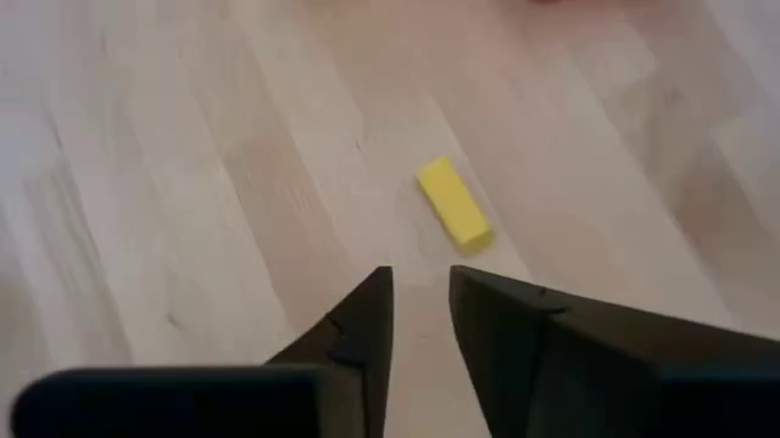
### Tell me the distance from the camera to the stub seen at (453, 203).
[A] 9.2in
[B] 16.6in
[A]

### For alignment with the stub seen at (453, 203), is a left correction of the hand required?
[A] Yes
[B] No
[B]

